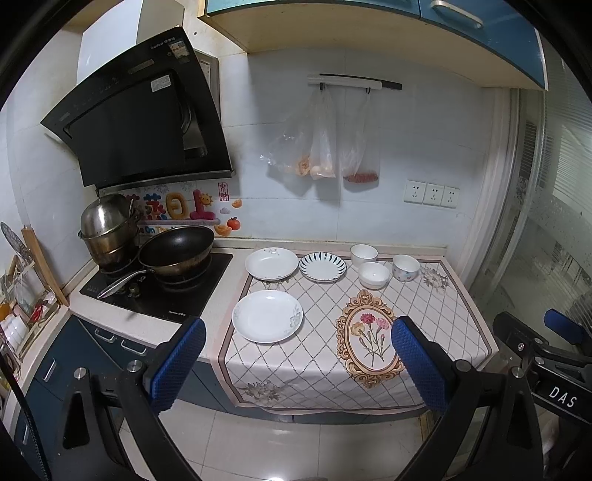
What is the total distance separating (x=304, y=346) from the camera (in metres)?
0.583

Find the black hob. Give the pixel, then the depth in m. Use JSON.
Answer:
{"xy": [158, 289], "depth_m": 0.746}

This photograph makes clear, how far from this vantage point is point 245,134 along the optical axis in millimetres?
746

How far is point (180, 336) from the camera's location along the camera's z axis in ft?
0.304

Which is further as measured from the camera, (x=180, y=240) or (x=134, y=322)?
(x=180, y=240)

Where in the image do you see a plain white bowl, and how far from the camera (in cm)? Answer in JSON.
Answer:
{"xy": [374, 275], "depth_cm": 80.0}

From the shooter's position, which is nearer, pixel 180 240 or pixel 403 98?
pixel 403 98

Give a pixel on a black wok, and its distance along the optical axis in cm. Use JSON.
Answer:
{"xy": [175, 251], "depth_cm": 83.6}

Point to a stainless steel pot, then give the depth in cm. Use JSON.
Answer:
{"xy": [107, 229], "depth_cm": 67.1}

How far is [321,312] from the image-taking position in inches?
27.26

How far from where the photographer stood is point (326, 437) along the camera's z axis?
0.889 meters

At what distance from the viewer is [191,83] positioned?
0.449 m

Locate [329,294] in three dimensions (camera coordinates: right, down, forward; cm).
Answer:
(10.6, 14.8, 76.0)

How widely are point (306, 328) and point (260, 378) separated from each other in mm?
199

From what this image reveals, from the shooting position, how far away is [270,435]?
899 mm

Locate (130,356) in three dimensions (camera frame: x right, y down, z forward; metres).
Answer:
(-0.682, 0.432, 0.663)

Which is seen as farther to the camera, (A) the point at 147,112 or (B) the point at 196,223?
(B) the point at 196,223

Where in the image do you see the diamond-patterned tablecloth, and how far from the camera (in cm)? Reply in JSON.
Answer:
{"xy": [314, 296], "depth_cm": 75.2}

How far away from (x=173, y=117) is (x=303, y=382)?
2.710 ft

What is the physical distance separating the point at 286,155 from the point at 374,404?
0.903 meters

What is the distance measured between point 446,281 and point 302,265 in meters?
0.604

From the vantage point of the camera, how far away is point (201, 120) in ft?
1.914
